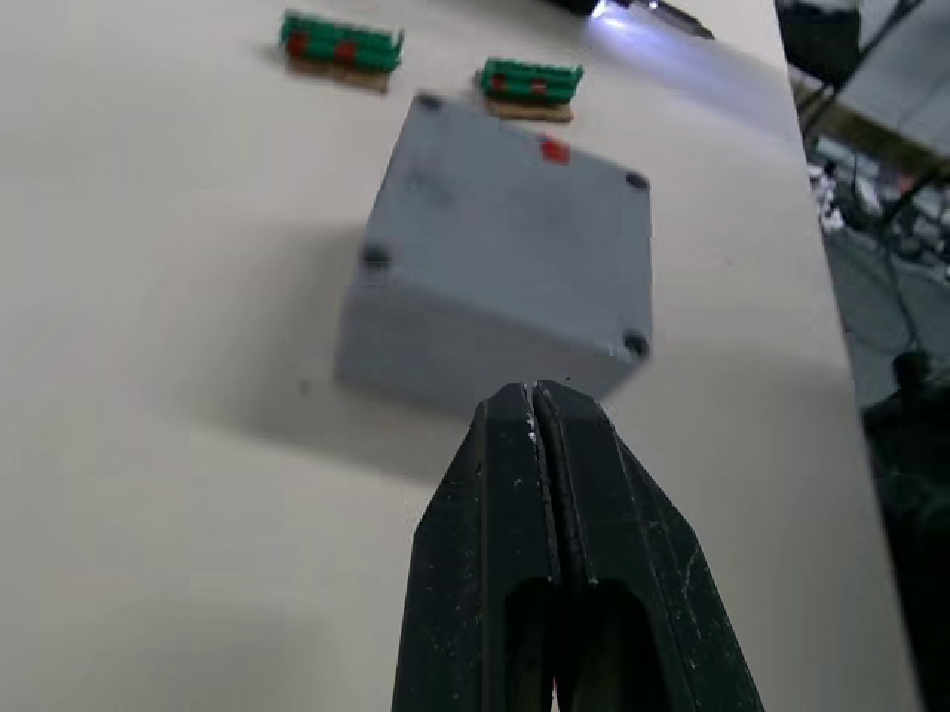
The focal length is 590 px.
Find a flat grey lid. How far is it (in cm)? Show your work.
Pixel: (512, 199)
Endpoints: (385, 181), (649, 266)
Size in pixels = √((649 - 385)² + (266 - 181)²) = 277 px
Actual size ≈ 6.9 cm
Distance from the camera = focal length × actual size / size in pixels = 590 × 6.9 / 277 = 14.7 cm
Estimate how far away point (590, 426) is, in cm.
7.5
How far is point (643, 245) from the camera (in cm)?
15.3
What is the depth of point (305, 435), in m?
0.143
